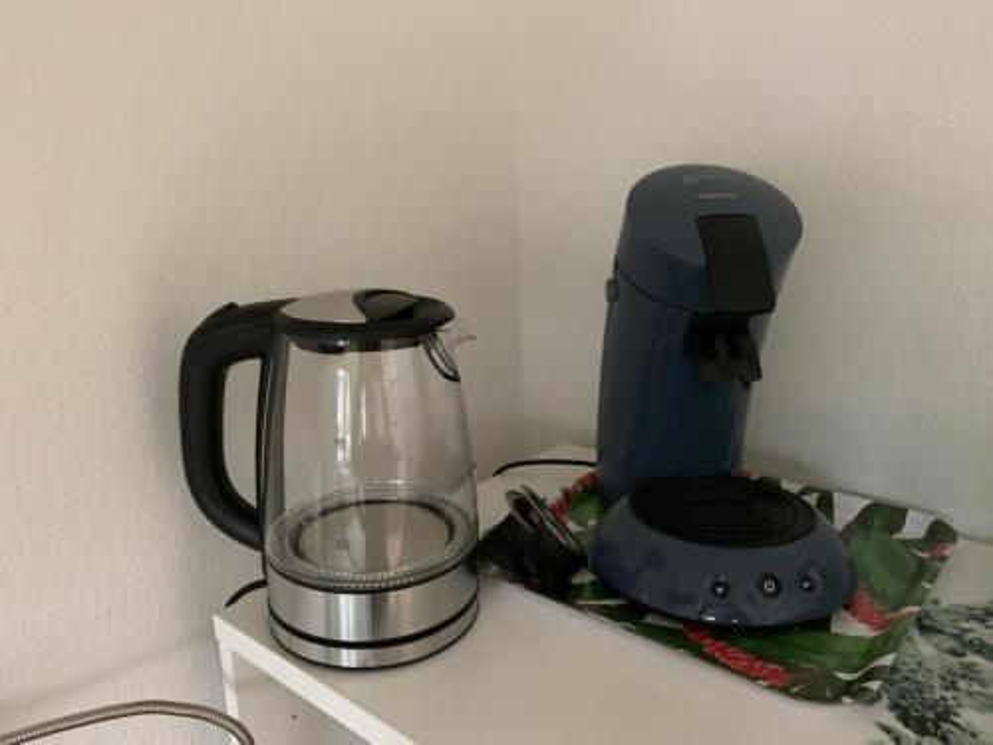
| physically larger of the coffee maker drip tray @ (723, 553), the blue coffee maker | The blue coffee maker. |
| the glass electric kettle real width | 203 mm. |
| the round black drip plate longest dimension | 140 mm. |
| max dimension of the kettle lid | 124 mm. |
